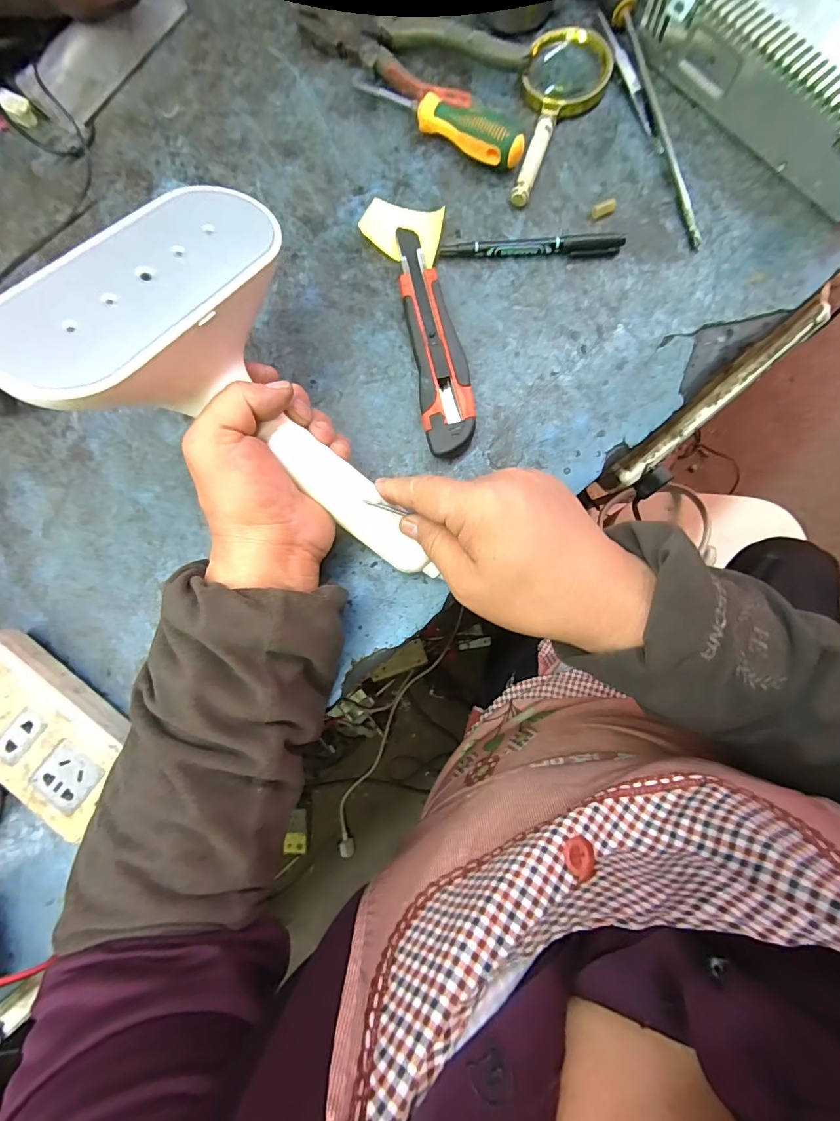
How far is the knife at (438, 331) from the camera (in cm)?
33.9
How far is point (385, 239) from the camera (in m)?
0.341
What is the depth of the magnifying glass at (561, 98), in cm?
34.9
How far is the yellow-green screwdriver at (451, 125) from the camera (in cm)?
35.0
